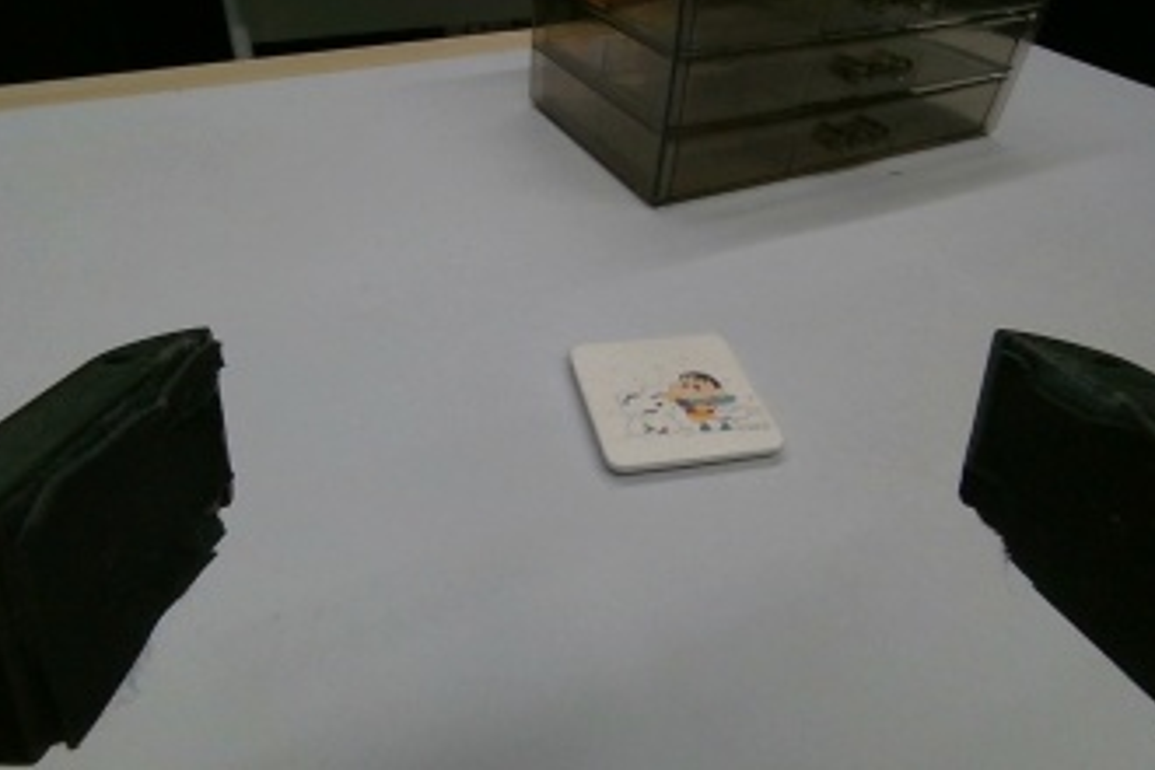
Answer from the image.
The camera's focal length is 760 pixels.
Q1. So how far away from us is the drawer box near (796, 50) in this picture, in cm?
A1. Around 33.6 centimeters.

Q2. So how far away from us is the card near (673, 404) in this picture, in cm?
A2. Around 24.4 centimeters.

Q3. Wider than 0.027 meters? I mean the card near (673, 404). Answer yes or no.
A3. Yes.

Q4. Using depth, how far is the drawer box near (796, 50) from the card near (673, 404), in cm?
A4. Around 18.9 centimeters.

